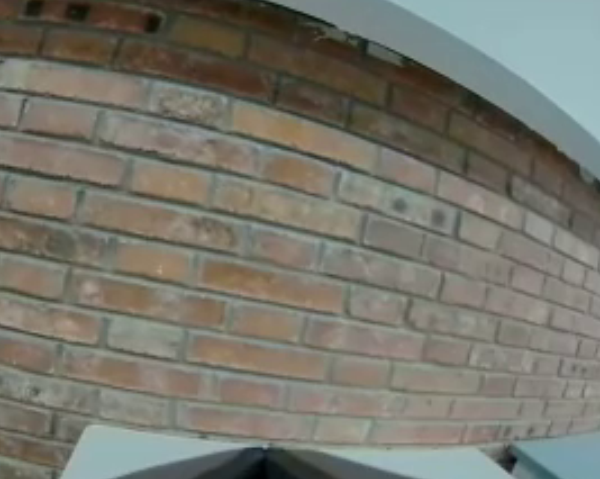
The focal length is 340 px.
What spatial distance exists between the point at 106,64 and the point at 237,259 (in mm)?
339

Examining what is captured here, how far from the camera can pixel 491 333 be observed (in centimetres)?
63.0

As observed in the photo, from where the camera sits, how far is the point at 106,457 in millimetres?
353

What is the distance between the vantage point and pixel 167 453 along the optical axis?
40.8 cm

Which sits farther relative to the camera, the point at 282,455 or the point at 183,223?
the point at 183,223

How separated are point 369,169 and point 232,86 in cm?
24.0

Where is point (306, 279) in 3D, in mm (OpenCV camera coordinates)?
(11, 61, 511)

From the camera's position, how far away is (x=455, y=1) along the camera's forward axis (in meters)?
0.415

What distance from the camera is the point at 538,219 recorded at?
658 mm

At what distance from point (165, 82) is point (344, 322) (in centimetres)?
45.0

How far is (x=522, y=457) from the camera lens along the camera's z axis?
0.643 meters

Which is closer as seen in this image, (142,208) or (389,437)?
(142,208)

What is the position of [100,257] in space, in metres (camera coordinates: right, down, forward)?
(-0.275, 0.019, 0.423)

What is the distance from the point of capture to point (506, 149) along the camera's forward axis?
24.50 inches

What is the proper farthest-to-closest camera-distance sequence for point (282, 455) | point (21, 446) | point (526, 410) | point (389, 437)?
point (526, 410), point (389, 437), point (21, 446), point (282, 455)

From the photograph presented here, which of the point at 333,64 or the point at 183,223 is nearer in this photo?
the point at 183,223

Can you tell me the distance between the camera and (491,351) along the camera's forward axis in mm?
633

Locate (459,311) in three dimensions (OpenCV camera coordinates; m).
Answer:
(0.300, 0.128, 0.601)

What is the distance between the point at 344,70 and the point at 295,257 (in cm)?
30.2

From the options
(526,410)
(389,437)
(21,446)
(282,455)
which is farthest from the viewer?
(526,410)

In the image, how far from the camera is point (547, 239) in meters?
0.670

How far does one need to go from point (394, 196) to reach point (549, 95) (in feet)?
1.003

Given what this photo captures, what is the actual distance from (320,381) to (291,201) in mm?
292
